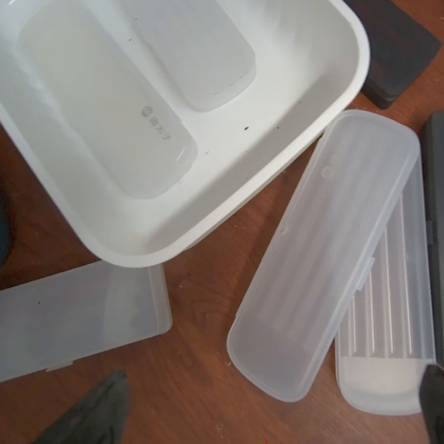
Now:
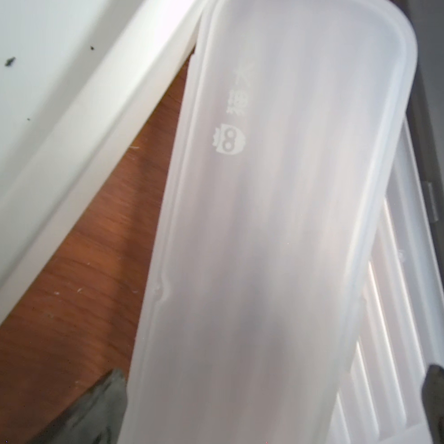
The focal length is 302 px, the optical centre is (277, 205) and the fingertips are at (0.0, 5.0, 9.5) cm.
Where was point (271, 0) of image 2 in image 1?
[359, 122]
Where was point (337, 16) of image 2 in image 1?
[386, 132]
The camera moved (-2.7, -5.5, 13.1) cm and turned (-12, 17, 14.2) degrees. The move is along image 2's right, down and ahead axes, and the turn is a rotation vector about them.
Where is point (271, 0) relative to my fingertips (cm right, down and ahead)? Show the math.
Match in image 1: (359, 122)
Lens distortion: small
Corrected for the turn = (359, 122) rotated by (12, -17, -14.2) degrees = (239, 44)
Disparity in y = 44 - 0 = 44 px
Pixels from centre = 44 - 205 = -161 px
Depth = (focal length * move down - pixels from centre * move ahead) / disparity = (302 * (-5.5) - (-161) * 13.1) / 44 = (-1661 - (-2109.1)) / 44 = 448.1 / 44 = 10.2 cm
Right of the camera ~ -0.2 cm
Down from the camera ~ -6.5 cm
From the fingertips = (right, down, depth) - fingertips = (-0.2, -6.5, 10.2) - (0.0, 5.0, 9.5) = (-0.2, -11.5, 0.7) cm
Would the fingertips close on that exact spot? no
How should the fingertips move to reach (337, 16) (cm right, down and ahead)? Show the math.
Match in image 1: (386, 132)
Lens distortion: small
Corrected for the turn = (386, 132) rotated by (12, -17, -14.2) degrees = (268, 52)
Disparity in x = 268 - 337 = -69 px
Pixels from centre = 268 - 277 = -9 px
Depth = (focal length * move right - pixels from centre * move ahead) / disparity = (302 * (-2.7) - (-9) * 13.1) / (-69) = (-815.4 - (-117.9)) / (-69) = -697.5 / (-69) = 10.1 cm
Right of the camera ~ 2.0 cm
Down from the camera ~ -5.9 cm
From the fingertips = (right, down, depth) - fingertips = (2.0, -5.9, 10.1) - (0.0, 5.0, 9.5) = (2.0, -10.9, 0.6) cm
Would the fingertips close on that exact spot? no
